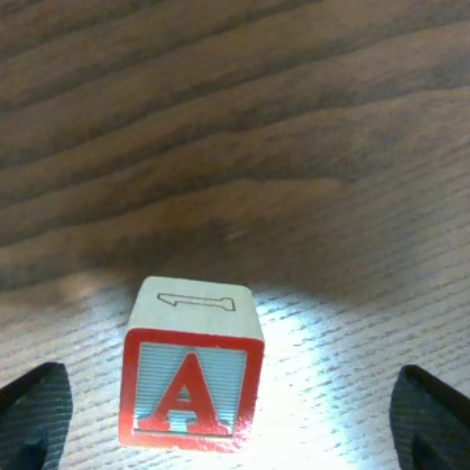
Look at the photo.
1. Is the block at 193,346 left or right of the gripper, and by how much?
Close to 6 millimeters left.
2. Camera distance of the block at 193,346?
Estimated at 88 millimeters.
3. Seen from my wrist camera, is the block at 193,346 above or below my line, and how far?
That's 13 millimeters up, gripper frame.
